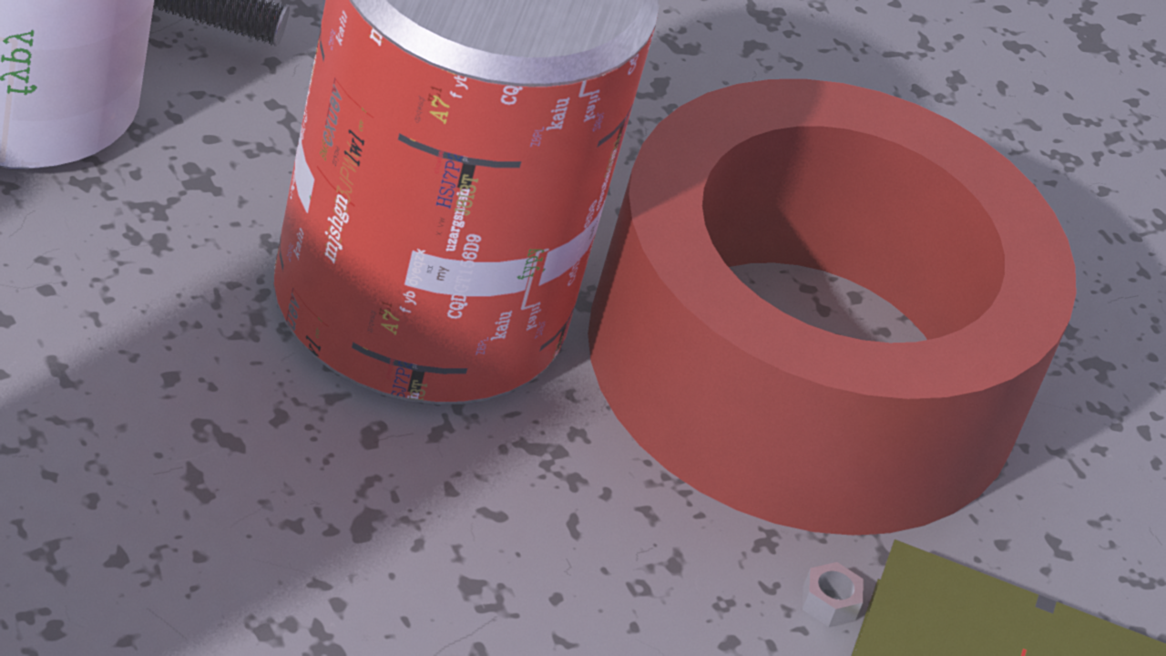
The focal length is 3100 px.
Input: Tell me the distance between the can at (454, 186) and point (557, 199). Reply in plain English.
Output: In the real scene, the can at (454, 186) and point (557, 199) are separated by 26 mm, point to point.
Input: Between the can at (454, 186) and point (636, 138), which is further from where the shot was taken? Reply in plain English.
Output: Seen from the camera, of point (636, 138) and the can at (454, 186) the further one is point (636, 138).
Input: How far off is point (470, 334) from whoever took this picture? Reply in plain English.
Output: Looking through the camera, point (470, 334) is about 729 mm away.
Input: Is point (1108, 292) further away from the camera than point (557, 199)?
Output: Yes.
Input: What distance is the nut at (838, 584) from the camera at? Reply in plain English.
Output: The nut at (838, 584) lies at roughly 731 mm from the camera.
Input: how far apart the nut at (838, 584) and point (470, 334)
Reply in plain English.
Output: Straight-line distance, the nut at (838, 584) to point (470, 334): 105 mm.
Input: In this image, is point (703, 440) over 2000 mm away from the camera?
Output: No.
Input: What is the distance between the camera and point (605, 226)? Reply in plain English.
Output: The camera is separated from point (605, 226) by 808 mm.
